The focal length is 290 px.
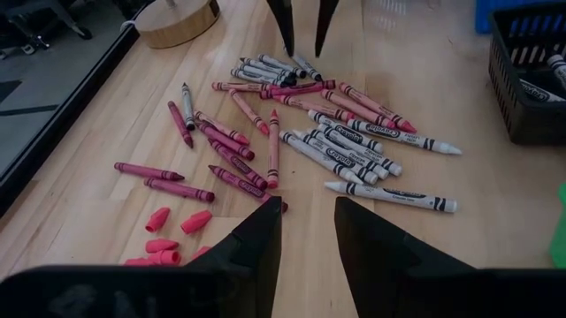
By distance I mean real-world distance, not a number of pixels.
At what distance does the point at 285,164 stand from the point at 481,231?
0.151 meters

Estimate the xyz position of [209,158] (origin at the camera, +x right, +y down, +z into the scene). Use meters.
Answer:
(-0.074, -0.003, 0.282)

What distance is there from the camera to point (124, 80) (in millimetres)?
427

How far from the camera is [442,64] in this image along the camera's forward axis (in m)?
0.280

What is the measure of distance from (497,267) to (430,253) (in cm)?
14.2

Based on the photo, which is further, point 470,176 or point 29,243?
point 29,243

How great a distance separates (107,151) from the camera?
0.330m

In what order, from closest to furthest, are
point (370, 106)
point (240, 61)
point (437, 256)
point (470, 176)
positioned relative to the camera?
1. point (437, 256)
2. point (470, 176)
3. point (370, 106)
4. point (240, 61)

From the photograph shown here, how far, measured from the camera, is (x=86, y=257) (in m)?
0.246

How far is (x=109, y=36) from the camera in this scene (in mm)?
2661

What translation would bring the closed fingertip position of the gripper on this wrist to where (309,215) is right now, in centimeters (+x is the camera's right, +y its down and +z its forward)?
(0.8, 2.3, 11.0)

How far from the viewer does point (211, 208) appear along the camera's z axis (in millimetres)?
245

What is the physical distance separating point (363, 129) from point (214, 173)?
0.457ft

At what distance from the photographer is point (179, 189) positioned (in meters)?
0.259

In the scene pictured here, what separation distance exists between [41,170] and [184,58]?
0.232m

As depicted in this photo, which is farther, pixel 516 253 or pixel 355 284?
pixel 516 253

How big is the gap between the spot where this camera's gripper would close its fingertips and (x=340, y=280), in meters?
0.099

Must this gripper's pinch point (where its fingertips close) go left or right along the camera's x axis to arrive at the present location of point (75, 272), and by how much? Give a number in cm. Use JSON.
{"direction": "left", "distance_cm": 3.5}

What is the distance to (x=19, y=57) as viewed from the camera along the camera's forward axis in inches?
114.72

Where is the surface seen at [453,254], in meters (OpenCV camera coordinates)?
(0.106, 0.059, 0.179)

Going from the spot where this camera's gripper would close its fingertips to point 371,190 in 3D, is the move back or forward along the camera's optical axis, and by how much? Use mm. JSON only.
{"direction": "forward", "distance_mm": 102}

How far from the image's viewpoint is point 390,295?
65 millimetres

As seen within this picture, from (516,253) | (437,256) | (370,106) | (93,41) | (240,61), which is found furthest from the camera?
(93,41)

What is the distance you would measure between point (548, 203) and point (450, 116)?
0.305ft

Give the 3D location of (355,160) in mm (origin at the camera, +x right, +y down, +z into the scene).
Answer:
(57, -1, 232)

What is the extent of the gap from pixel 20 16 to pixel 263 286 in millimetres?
3928

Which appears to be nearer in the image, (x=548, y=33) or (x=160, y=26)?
(x=548, y=33)
